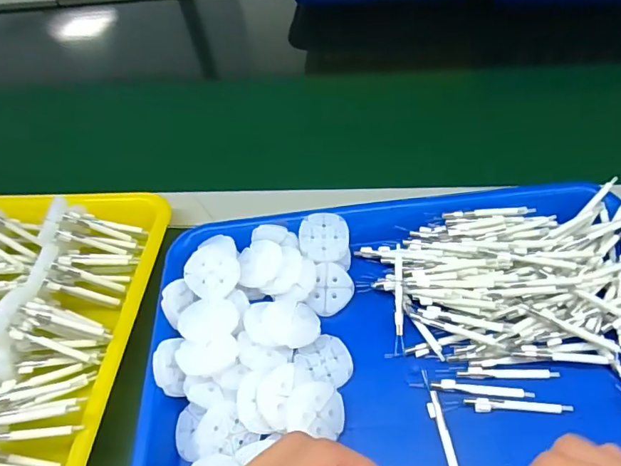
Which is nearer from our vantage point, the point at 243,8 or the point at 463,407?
the point at 463,407

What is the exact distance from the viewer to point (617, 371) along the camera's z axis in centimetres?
28.0

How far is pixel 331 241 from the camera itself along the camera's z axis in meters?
0.338

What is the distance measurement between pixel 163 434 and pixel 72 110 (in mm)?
991

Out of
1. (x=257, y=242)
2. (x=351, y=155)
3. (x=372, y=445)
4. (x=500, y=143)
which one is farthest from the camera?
(x=351, y=155)

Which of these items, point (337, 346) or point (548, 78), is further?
point (548, 78)

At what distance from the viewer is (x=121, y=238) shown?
0.367 metres

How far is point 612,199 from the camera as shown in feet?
1.094

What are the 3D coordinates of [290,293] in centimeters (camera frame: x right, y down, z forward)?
(-1.3, 4.1, 31.5)

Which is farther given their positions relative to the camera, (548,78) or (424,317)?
(548,78)

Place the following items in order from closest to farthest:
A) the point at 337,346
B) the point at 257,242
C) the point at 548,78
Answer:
the point at 337,346 < the point at 257,242 < the point at 548,78

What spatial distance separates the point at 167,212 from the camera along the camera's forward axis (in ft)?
1.214

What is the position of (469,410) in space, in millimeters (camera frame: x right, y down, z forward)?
(94, 104, 275)

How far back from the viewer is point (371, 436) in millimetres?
274

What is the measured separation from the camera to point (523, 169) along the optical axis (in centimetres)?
81.5

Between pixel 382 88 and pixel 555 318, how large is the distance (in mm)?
605

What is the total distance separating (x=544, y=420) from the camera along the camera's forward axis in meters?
0.267

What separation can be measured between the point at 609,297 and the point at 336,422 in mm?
195

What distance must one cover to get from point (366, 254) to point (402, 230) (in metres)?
0.032

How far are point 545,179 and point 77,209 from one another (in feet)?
2.379

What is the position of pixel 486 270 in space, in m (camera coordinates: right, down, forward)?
(0.115, 0.025, 0.305)

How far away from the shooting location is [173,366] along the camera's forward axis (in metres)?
0.284

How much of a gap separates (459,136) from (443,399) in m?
0.656
